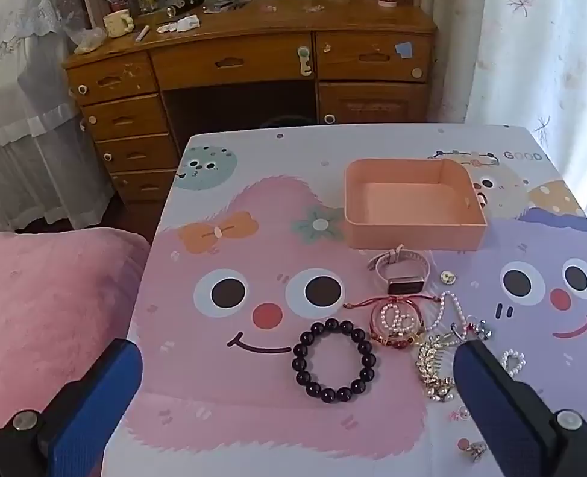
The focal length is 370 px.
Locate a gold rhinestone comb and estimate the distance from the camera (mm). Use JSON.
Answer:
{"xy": [436, 372], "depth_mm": 350}

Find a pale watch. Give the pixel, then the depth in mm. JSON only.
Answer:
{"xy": [400, 271], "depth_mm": 441}

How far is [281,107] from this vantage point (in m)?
1.368

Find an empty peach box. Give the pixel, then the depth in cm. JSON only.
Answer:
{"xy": [414, 236], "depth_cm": 43.9}

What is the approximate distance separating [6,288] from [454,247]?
851 mm

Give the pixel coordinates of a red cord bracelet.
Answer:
[396, 323]

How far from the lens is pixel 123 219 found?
144.7 cm

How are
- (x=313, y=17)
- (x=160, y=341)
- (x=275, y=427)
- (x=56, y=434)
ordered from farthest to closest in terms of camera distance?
(x=313, y=17) → (x=160, y=341) → (x=275, y=427) → (x=56, y=434)

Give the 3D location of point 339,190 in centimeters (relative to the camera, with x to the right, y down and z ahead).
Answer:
(6.7, -7.1, 54.4)

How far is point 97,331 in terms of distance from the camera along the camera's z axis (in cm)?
60.8

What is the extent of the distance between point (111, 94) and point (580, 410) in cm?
140.2

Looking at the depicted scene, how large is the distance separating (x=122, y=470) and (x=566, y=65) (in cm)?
82.2

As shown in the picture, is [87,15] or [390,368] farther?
[87,15]

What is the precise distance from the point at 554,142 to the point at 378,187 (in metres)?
0.362

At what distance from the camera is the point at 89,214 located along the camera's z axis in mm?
1387

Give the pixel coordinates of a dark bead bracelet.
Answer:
[334,360]

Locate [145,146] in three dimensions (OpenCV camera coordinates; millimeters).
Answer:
(-539, -330, 1243)

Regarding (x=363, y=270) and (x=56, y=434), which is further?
(x=363, y=270)

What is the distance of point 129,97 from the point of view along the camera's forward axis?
109.0cm

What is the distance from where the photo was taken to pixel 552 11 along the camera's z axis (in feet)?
1.539

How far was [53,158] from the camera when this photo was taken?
1151mm

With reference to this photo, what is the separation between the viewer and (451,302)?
1.326ft
